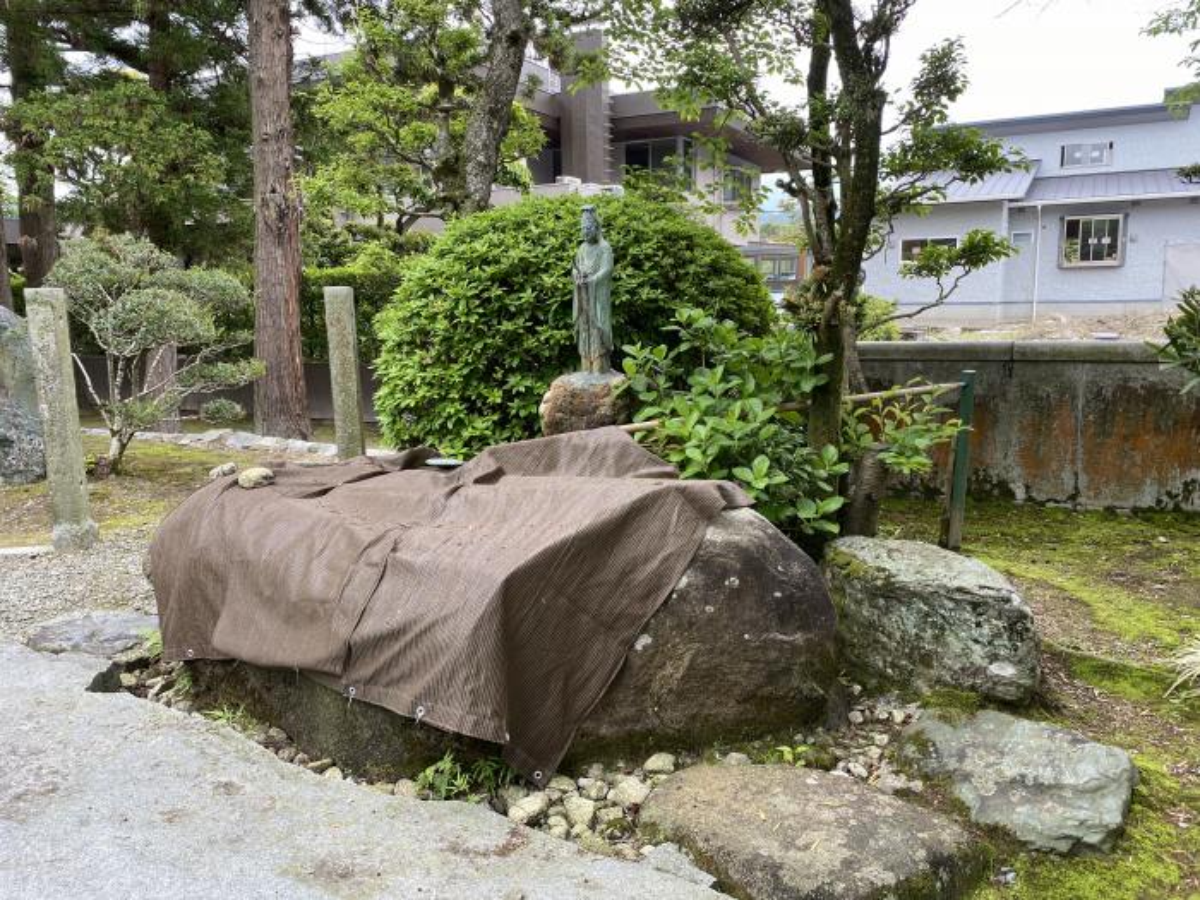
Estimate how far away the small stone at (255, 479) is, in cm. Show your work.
Edge pixels: (236, 481), (274, 474)
Physical size ~ 18.7 cm
Size in pixels = sqrt((274 - 236)**2 + (481 - 474)**2) = 39 px
Focal length ~ 890 px
Depth = focal length * physical size / size in pixels = 890 * 18.7 / 39 = 426.7 cm
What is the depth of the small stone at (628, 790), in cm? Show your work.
Edge pixels: (615, 784), (644, 800)
Physical size ~ 11.6 cm
Size in pixels = sqrt((644 - 615)**2 + (800 - 784)**2) = 33 px
Depth = focal length * physical size / size in pixels = 890 * 11.6 / 33 = 312.8 cm
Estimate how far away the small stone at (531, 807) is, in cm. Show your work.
Edge pixels: (507, 818), (549, 796)
Physical size ~ 15.6 cm
Size in pixels = sqrt((549 - 507)**2 + (818 - 796)**2) = 47 px
Depth = focal length * physical size / size in pixels = 890 * 15.6 / 47 = 295.4 cm
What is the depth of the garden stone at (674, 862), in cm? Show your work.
Edge pixels: (642, 853), (716, 880)
Physical size ~ 23.5 cm
Size in pixels = sqrt((716 - 642)**2 + (880 - 853)**2) = 79 px
Depth = focal length * physical size / size in pixels = 890 * 23.5 / 79 = 264.7 cm
